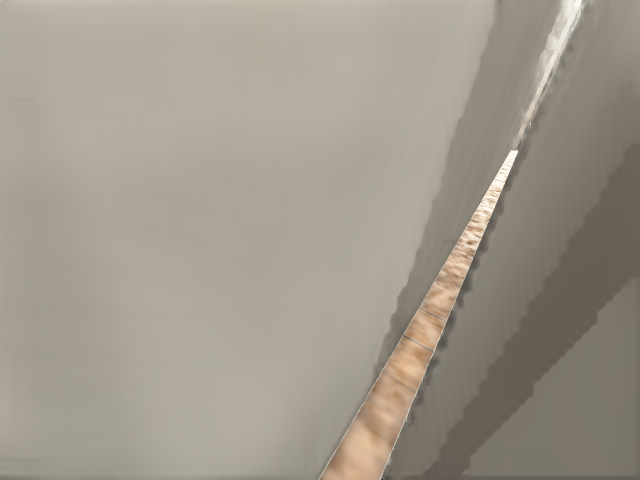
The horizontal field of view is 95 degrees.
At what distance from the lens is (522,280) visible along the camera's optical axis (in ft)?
0.240

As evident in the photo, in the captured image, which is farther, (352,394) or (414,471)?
(352,394)

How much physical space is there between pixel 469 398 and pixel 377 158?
135mm

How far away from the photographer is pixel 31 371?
62 millimetres

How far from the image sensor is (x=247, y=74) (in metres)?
0.079

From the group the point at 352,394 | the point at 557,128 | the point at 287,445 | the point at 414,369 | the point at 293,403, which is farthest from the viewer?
the point at 414,369

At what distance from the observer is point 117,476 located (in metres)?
0.094

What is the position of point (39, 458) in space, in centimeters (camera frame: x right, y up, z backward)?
(-6.7, -5.2, -7.0)

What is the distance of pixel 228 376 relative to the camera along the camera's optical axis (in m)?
0.127

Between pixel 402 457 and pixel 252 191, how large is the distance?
0.733ft

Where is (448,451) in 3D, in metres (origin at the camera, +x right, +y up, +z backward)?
(0.031, -0.051, -0.071)

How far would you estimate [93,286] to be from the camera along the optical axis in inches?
2.58

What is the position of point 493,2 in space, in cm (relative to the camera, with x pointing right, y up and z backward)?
(15.8, 21.7, -26.6)

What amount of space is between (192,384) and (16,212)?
82mm

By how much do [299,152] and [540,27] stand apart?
1012 mm

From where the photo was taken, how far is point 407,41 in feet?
0.494

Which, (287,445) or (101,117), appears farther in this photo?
(287,445)

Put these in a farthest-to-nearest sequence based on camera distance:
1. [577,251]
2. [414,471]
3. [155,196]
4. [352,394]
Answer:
[352,394] → [414,471] → [155,196] → [577,251]

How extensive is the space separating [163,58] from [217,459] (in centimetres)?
17.3

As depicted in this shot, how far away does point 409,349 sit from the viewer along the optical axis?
2.285 ft

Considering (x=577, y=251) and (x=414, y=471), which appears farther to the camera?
(x=414, y=471)

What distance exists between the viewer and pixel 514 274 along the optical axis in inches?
3.47

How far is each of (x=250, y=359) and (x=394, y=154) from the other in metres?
0.153
